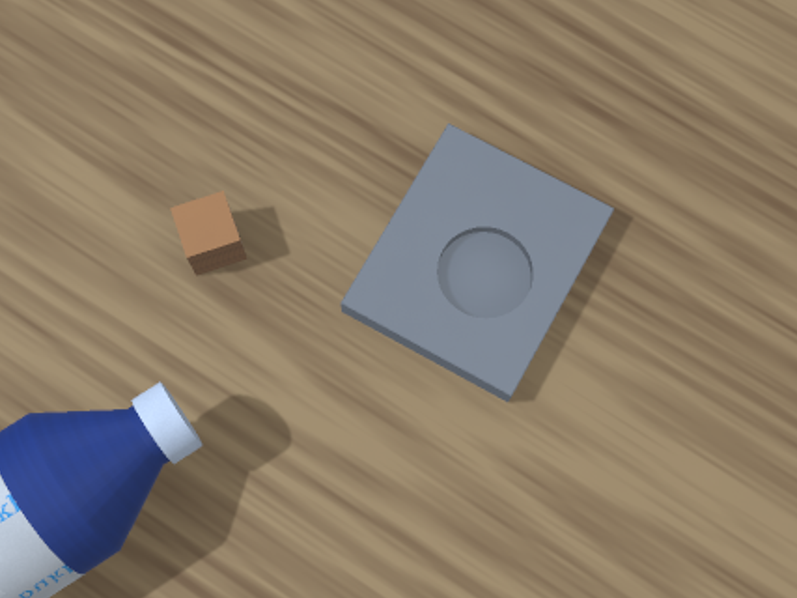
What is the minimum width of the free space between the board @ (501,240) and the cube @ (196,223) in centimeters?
approximately 4.8 centimetres
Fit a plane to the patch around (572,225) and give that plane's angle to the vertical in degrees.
approximately 90 degrees
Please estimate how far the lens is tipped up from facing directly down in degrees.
approximately 17 degrees
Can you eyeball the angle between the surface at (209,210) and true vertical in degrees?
approximately 90 degrees
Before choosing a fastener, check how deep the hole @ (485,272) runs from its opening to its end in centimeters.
approximately 0.6 centimetres
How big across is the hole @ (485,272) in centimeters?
approximately 4.1 centimetres
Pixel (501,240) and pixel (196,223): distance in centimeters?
approximately 13.0 centimetres
